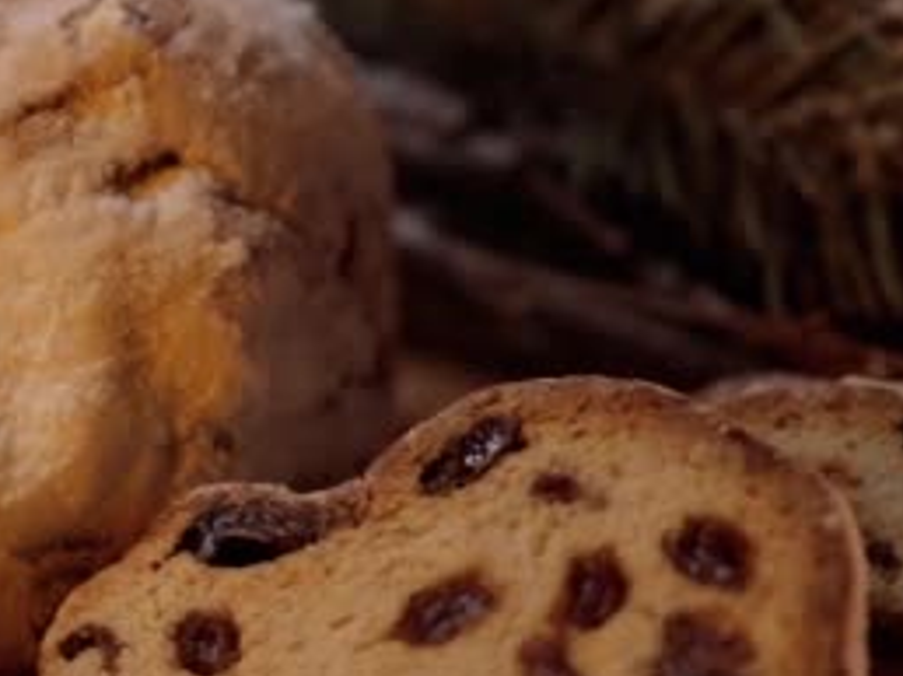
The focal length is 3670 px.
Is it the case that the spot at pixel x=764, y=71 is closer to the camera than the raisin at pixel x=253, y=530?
no
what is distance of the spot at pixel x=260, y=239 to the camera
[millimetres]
440 millimetres
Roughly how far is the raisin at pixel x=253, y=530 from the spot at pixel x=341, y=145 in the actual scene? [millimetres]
67 millimetres
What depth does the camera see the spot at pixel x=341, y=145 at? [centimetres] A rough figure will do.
46 centimetres
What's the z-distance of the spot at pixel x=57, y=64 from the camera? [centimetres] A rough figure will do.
44 centimetres
